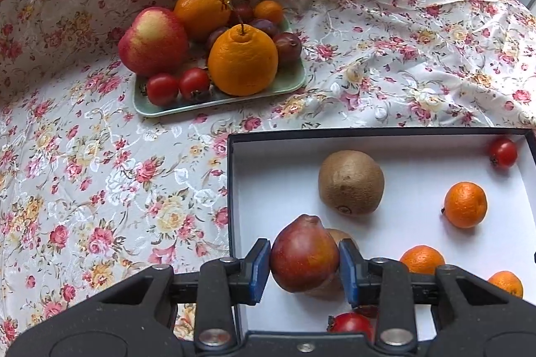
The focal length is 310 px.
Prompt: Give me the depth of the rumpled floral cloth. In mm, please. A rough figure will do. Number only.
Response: 240

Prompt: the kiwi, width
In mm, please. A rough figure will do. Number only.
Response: 52

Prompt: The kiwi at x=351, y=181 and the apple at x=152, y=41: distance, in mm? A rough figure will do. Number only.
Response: 222

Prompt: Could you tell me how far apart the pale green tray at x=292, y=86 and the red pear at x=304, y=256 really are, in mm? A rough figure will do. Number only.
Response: 219

